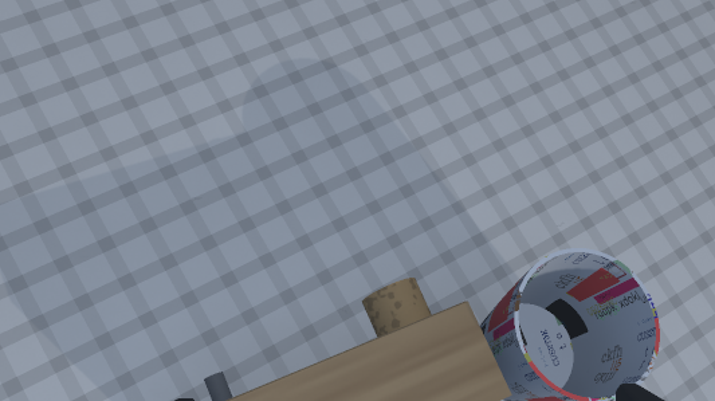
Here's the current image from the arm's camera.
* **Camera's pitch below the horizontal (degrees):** 66
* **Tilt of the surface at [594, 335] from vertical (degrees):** 6
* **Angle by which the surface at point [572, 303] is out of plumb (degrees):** 6
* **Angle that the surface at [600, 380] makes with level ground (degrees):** 85
